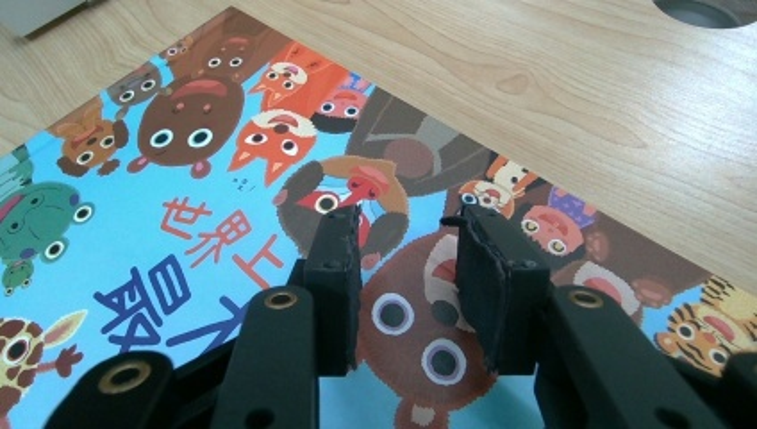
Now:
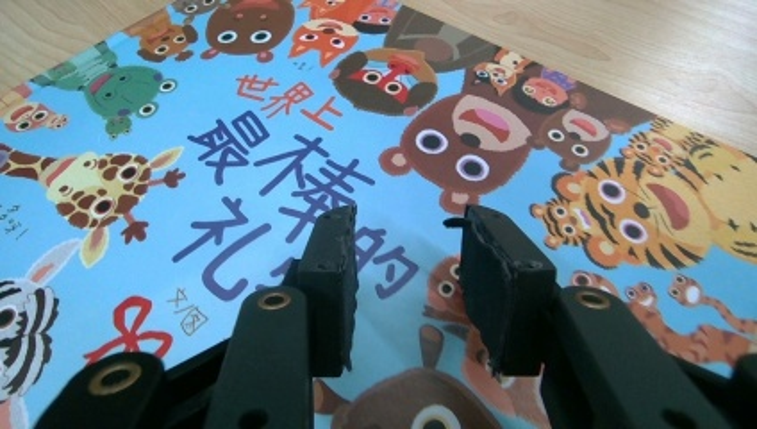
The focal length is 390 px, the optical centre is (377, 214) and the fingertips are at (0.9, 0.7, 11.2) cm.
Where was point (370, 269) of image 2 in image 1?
out of view
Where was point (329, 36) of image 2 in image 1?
[281, 137]
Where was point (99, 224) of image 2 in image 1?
out of view
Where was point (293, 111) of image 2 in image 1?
[224, 257]
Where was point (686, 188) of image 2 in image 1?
out of view
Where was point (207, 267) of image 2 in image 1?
out of view
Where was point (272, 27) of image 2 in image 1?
[215, 123]
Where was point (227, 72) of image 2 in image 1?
[154, 193]
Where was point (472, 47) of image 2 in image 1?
[459, 154]
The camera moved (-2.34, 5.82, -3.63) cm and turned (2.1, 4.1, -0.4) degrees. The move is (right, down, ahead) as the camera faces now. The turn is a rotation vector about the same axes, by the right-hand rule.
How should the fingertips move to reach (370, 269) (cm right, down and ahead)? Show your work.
Same point in image 1: out of view, so can't triangulate
Depth ~ 11.8 cm
Right of the camera = (x - centre x) * depth / focal length = (370 - 377) * 11.8 / 390 = -0.2 cm
Down from the camera = (y - centre y) * depth / focal length = (269 - 214) * 11.8 / 390 = 1.7 cm
From the fingertips = (right, down, depth) - fingertips = (-0.2, 1.7, 11.8) - (0.9, 0.7, 11.2) = (-1.1, 1.0, 0.6) cm
Would closing now pinch that exact spot? maybe
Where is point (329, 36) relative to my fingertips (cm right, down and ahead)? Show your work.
Same point in image 1: (281, 137)
Lens distortion: small
Without the rotation = (281, 137) rotated by (-2.1, -4.1, 0.4) degrees = (252, 150)
Shift in y = 150 - 36 = 114 px
Pixels from centre = 150 - 214 = -64 px
Depth = (focal length * move down - pixels from centre * move ahead) / shift = (390 * 5.82 - (-64) * (-3.63)) / 114 = (2269.8 - 232.32) / 114 = 2037.48 / 114 = 17.9 cm
Right of the camera = (x - centre x) * depth / focal length = (329 - 377) * 17.9 / 390 = -2.2 cm
Down from the camera = (y - centre y) * depth / focal length = (36 - 214) * 17.9 / 390 = -8.2 cm
From the fingertips = (right, down, depth) - fingertips = (-2.2, -8.2, 17.9) - (0.9, 0.7, 11.2) = (-3.1, -8.9, 6.7) cm
Would closing now pinch that exact spot? no
